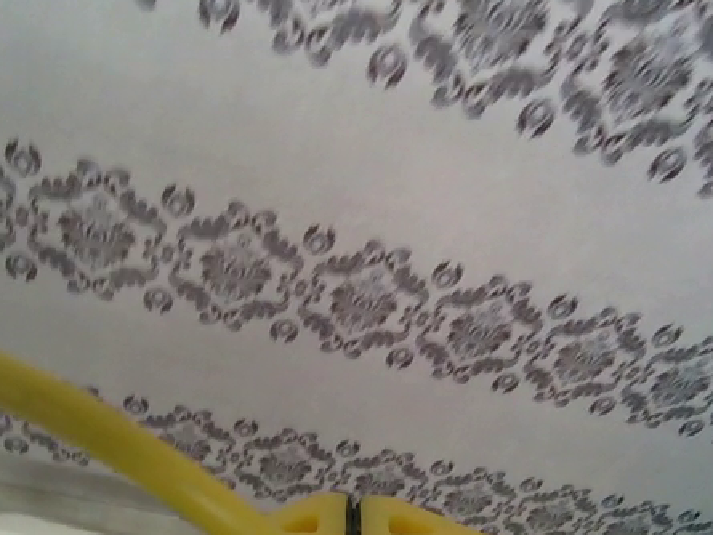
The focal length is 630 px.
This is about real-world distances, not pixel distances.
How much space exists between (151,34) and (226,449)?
22.8 centimetres

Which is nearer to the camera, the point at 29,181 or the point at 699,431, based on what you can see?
the point at 29,181

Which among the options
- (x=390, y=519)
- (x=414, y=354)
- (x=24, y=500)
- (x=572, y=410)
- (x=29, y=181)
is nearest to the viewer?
(x=390, y=519)

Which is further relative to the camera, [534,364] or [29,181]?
[534,364]

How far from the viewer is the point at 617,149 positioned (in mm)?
247

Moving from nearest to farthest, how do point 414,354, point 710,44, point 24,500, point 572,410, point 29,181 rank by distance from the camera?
point 710,44 < point 29,181 < point 414,354 < point 572,410 < point 24,500

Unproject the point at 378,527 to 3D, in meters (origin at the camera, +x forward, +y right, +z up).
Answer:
(0.079, 0.003, -0.033)

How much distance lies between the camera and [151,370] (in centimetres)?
31.4

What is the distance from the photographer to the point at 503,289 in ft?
0.94

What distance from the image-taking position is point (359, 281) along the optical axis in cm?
28.2

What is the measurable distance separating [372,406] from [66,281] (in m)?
0.16

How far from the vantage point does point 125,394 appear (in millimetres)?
324

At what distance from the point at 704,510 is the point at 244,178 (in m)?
0.37

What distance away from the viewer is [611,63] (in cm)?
22.6

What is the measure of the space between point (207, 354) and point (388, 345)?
8.9cm

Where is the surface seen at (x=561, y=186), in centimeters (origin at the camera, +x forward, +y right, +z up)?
(25.6, 8.2, 3.2)

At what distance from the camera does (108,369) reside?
312 mm

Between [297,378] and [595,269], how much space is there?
15.2cm

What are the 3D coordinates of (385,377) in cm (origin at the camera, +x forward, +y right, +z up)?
(32.1, 1.5, -5.6)

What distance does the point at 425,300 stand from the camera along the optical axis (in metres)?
0.29

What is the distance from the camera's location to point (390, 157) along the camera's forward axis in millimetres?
246

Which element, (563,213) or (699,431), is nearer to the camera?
(563,213)

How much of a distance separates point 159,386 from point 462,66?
214mm
